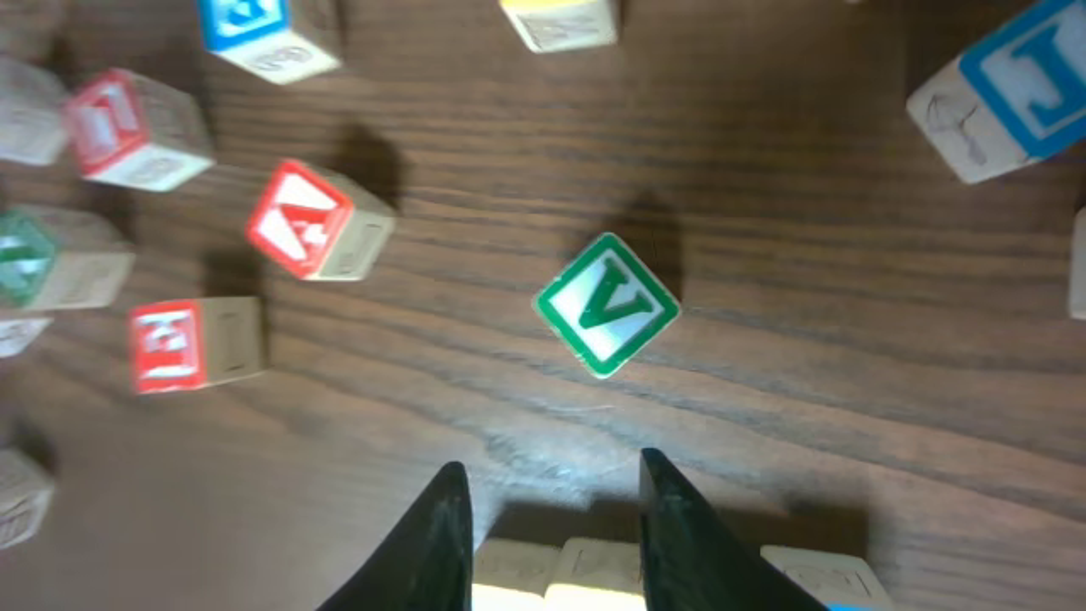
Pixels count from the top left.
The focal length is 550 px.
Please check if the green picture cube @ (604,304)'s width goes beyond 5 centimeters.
no
